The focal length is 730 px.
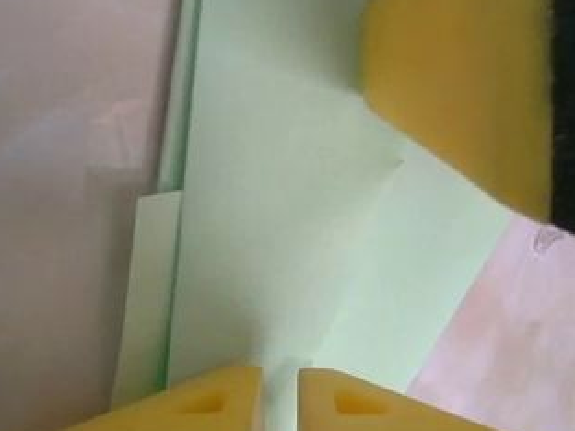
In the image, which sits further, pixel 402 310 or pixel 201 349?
pixel 402 310

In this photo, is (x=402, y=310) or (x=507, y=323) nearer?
(x=402, y=310)

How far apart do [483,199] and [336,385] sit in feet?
0.212

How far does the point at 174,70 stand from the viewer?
0.276 ft

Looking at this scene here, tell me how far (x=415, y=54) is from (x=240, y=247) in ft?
0.114

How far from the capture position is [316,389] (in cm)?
8.5

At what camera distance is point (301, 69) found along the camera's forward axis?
0.321ft

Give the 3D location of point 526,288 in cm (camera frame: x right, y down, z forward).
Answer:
(5.1, 1.5, 15.8)

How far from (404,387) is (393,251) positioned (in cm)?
2.7

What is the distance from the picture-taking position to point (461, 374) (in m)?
0.146

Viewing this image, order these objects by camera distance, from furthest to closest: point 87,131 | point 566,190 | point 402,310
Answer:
point 402,310 → point 87,131 → point 566,190

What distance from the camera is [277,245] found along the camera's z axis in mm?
103

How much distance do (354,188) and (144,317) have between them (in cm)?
3.9

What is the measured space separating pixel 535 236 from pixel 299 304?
0.230 feet

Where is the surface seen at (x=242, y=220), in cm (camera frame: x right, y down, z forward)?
(-0.6, 0.0, 9.7)

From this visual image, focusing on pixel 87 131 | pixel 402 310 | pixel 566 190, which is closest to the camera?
pixel 566 190

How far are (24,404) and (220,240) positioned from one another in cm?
3.0

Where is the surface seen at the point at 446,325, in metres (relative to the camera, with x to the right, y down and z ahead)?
(0.030, 0.020, 0.139)

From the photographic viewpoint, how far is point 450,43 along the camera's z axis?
73 millimetres

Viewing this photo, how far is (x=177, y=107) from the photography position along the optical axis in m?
0.086

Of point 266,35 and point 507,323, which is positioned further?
point 507,323

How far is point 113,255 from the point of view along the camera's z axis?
85 millimetres

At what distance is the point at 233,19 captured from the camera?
8.8 centimetres
